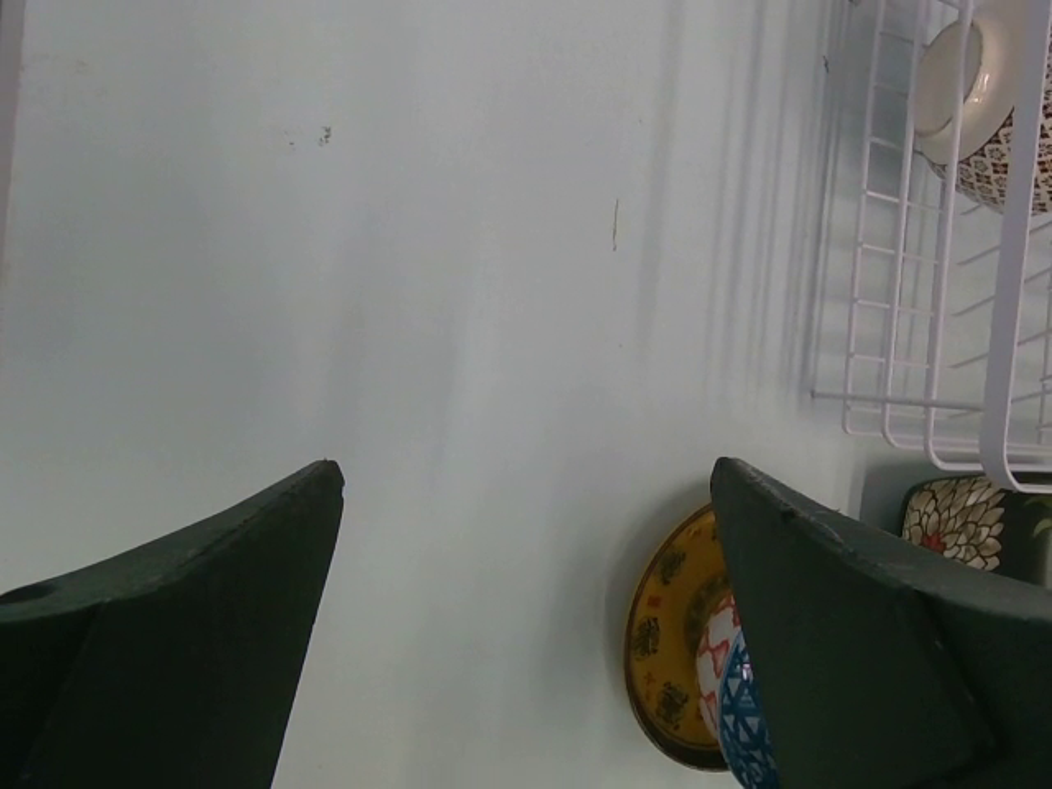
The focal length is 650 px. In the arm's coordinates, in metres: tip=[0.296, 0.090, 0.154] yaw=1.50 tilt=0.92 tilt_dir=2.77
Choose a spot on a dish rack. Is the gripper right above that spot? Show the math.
Dish rack: at (962, 288)
Where the gripper would land: (408, 425)
Error right in the picture ≈ 0.360 m
Error up in the picture ≈ 0.077 m
Picture right, in the arm's axes = (cos(yaw), sin(yaw)) = (cos(1.50), sin(1.50)) = (0.071, 0.997)
Picture up, in the arm's axes = (-sin(yaw), cos(yaw)) = (-0.997, 0.071)
Move = error right × picture right + error up × picture up = 0.360 × (0.071, 0.997) + 0.077 × (-0.997, 0.071) = (-0.051, 0.364) m
New position = tip + move = (0.296, 0.090) + (-0.051, 0.364) = (0.245, 0.454) m
Length of the move = √((-0.051)² + 0.364²) = 0.368 m
Lined up (within 0.02 m)? 0.368 ≥ 0.02, so no
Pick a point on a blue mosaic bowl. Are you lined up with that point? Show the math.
Blue mosaic bowl: at (743, 727)
Where the gripper would land: (408, 425)
Error right in the picture ≈ 0.131 m
Error up in the picture ≈ -0.131 m
Picture right, in the arm's axes = (cos(yaw), sin(yaw)) = (cos(1.50), sin(1.50)) = (0.071, 0.997)
Picture up, in the arm's axes = (-sin(yaw), cos(yaw)) = (-0.997, 0.071)
Move = error right × picture right + error up × picture up = 0.131 × (0.071, 0.997) + (-0.131) × (-0.997, 0.071) = (0.140, 0.121) m
New position = tip + move = (0.296, 0.090) + (0.140, 0.121) = (0.436, 0.211) m
Length of the move = √(0.140² + 0.121²) = 0.185 m
Lined up (within 0.02 m)? 0.185 ≥ 0.02, so no
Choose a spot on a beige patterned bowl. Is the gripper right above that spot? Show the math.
Beige patterned bowl: at (992, 48)
Where the gripper would land: (408, 425)
Error right in the picture ≈ 0.238 m
Error up in the picture ≈ 0.162 m
Picture right, in the arm's axes = (cos(yaw), sin(yaw)) = (cos(1.50), sin(1.50)) = (0.071, 0.997)
Picture up, in the arm's axes = (-sin(yaw), cos(yaw)) = (-0.997, 0.071)
Move = error right × picture right + error up × picture up = 0.238 × (0.071, 0.997) + 0.162 × (-0.997, 0.071) = (-0.145, 0.249) m
New position = tip + move = (0.296, 0.090) + (-0.145, 0.249) = (0.151, 0.339) m
Length of the move = √((-0.145)² + 0.249²) = 0.288 m
Lined up (within 0.02 m)? 0.288 ≥ 0.02, so no
